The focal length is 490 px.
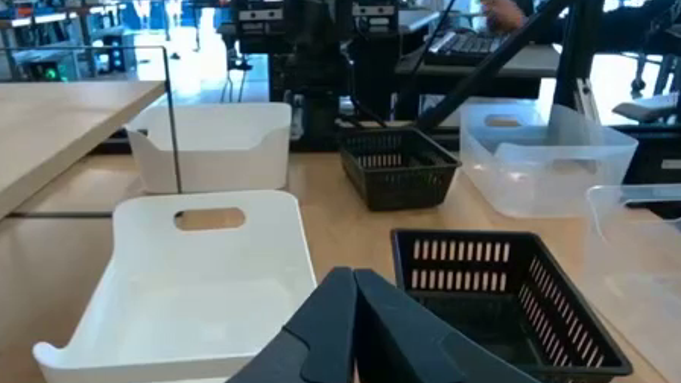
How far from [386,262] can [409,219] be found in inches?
3.67

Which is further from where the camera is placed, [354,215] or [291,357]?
[354,215]

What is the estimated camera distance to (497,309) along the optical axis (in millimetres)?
382

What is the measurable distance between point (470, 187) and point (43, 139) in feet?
1.536

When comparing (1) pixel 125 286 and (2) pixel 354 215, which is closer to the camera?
(1) pixel 125 286

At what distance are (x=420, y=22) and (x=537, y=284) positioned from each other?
3.062 feet

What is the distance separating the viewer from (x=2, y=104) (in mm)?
380

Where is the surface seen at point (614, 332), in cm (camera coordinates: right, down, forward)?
(19.5, 10.1, 36.2)

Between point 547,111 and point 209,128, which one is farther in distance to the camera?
point 547,111

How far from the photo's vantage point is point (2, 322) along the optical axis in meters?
0.352

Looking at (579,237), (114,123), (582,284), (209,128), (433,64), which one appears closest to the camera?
(114,123)

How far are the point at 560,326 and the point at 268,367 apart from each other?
1.046 ft

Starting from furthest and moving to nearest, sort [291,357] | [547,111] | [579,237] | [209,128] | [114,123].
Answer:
[547,111], [209,128], [579,237], [114,123], [291,357]

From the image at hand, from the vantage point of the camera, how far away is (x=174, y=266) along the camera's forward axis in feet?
1.340

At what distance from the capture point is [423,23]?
3.834 ft

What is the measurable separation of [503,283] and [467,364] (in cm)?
36.3

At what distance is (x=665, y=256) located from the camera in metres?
0.462

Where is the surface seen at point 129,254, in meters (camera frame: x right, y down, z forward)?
(-0.171, 0.051, 0.384)

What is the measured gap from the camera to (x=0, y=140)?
0.947 feet

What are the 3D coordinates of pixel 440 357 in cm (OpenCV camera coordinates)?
(1.3, 2.2, 6.7)

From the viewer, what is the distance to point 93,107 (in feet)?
1.209

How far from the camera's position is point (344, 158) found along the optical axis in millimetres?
632

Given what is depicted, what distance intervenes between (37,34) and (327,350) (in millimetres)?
5005
